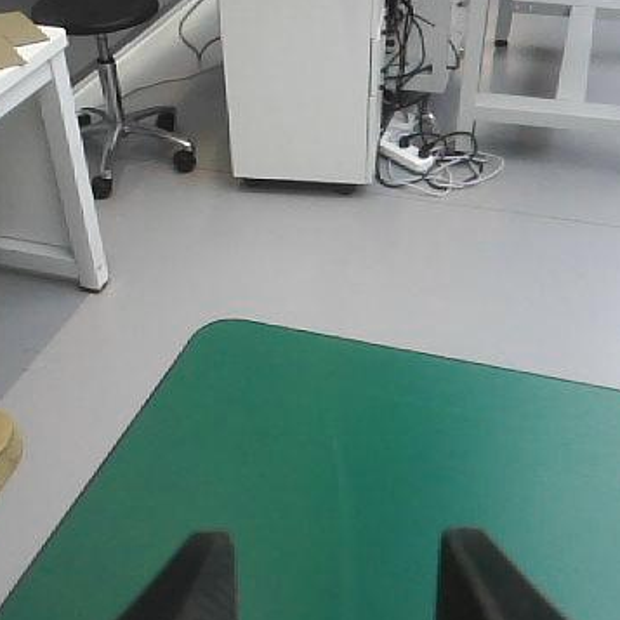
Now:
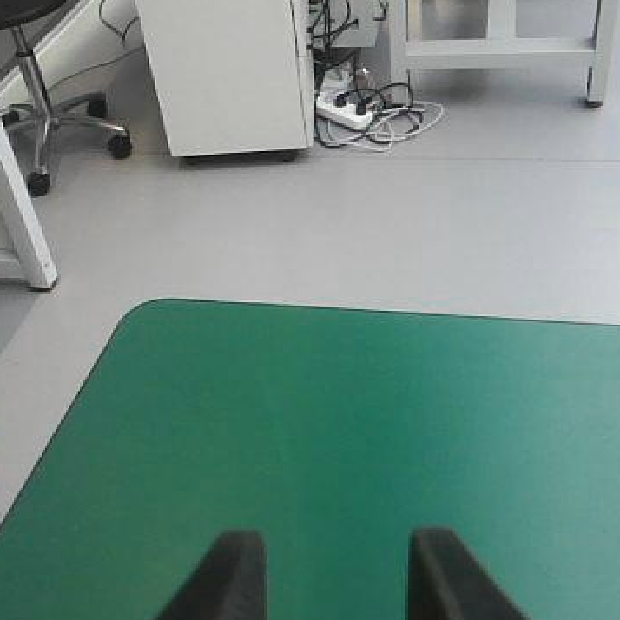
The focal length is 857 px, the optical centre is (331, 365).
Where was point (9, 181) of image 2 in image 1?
[77, 182]
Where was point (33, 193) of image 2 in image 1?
[96, 196]
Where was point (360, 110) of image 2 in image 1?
[422, 153]
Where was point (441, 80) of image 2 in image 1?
[506, 134]
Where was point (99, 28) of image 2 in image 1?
[177, 44]
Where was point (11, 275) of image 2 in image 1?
[64, 272]
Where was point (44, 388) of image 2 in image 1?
[82, 386]
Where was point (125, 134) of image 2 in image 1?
[191, 150]
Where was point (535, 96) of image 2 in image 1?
[598, 161]
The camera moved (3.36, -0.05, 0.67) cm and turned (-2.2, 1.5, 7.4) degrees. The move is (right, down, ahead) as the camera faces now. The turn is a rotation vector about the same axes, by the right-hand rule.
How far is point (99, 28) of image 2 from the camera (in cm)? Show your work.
Match in image 1: (177, 44)
Lens distortion: small
Corrected for the turn = (177, 44) rotated by (2.2, -1.5, -7.4) degrees = (108, 29)
Parallax in x = 108 - 99 = 9 px, too small to triangulate
Depth by eye ≈ 346.4 cm
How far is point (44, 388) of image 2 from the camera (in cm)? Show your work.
Match in image 1: (82, 386)
Lens distortion: small
Corrected for the turn = (82, 386) rotated by (2.2, -1.5, -7.4) degrees = (60, 387)
Parallax in x = 60 - 44 = 16 px
Pixels from centre = 60 - 331 = -271 px
Depth = (focal length × move right - pixels from centre × move ahead) / parallax = (857 × 3.36 - (-271) × 0.67) / 16 = (2879.52 - (-181.57)) / 16 = 3061.09 / 16 = 191.3 cm
